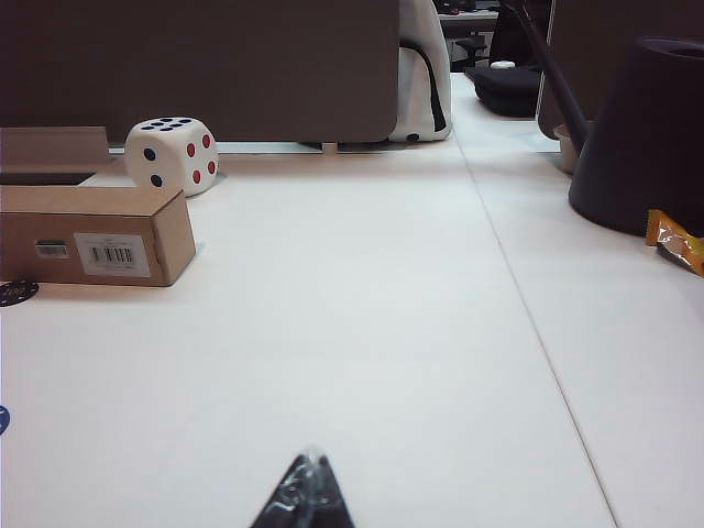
With respect to the gripper, is the rectangular box located at <84, 235> located on the left or on the right?
Left
i need the depth for the rectangular box located at <84, 235>
0.421 m
